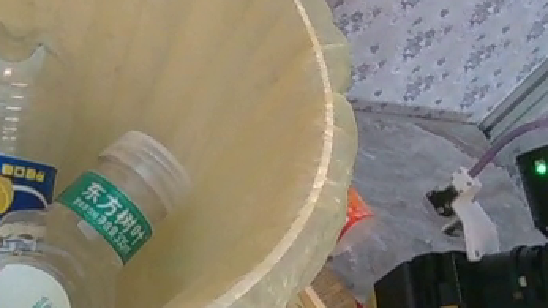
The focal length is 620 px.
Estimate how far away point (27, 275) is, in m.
0.227
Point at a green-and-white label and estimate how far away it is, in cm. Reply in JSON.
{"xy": [93, 198], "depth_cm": 25.1}
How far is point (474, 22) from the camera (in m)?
0.736
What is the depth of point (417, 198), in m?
0.727
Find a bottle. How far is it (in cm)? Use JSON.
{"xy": [27, 297], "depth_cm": 22.5}
